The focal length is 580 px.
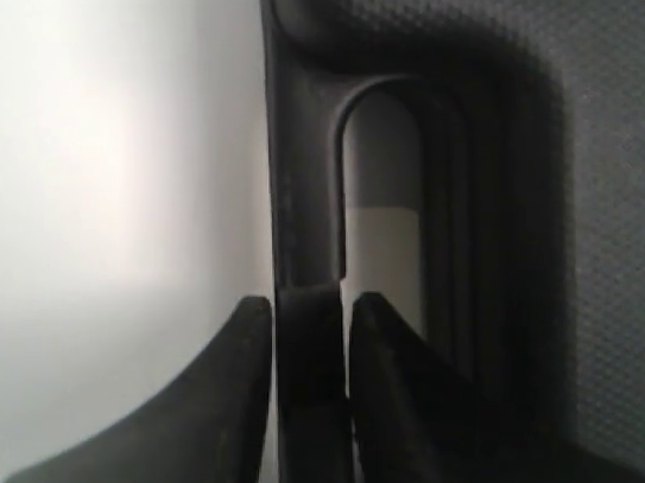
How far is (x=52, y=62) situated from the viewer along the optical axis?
13.3cm

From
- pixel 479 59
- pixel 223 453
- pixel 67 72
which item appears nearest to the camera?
pixel 223 453

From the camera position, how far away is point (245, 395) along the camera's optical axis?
8.0 centimetres

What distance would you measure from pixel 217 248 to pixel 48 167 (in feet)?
0.143

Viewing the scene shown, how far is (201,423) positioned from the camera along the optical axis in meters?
0.071

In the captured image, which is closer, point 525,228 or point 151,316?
point 525,228

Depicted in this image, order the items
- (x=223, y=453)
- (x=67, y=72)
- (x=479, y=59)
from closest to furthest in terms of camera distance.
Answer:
(x=223, y=453) < (x=479, y=59) < (x=67, y=72)

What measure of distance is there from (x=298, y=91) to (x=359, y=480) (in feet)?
0.248

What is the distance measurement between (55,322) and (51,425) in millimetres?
25

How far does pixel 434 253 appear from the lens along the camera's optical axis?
142 mm

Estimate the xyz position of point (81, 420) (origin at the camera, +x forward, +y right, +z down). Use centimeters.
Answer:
(14.3, -5.8, 4.3)

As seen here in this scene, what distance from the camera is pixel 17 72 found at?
13.2 centimetres

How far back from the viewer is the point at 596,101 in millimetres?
98

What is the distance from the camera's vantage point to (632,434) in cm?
10.6

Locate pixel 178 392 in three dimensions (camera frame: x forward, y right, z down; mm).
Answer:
(79, -19, 20)

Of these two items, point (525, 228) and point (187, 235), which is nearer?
point (525, 228)

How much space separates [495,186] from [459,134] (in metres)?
0.015

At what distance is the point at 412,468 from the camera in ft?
0.220

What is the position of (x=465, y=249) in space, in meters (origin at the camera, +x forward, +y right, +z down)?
(0.123, 0.030, 0.002)

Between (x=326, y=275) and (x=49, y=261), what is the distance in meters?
0.071

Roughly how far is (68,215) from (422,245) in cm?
8.7

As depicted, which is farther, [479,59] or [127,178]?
[127,178]

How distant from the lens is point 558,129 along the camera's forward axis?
0.324 feet
